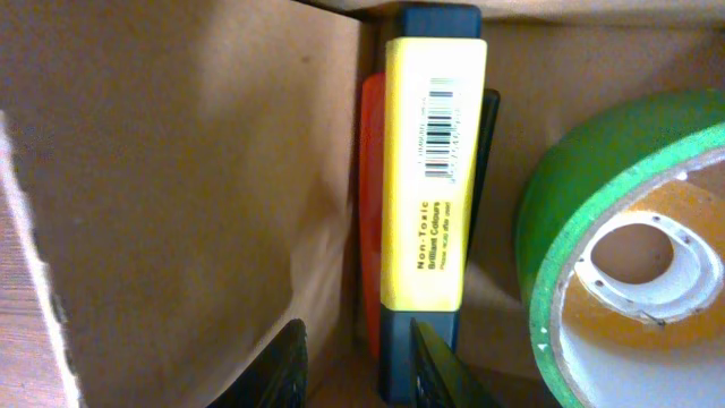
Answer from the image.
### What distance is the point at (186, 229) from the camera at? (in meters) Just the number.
0.065

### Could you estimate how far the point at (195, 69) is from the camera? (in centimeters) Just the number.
6.0

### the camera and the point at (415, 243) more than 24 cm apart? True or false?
false

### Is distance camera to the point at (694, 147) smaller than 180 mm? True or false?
true

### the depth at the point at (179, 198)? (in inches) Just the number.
2.5

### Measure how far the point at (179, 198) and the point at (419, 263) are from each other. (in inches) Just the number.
2.7

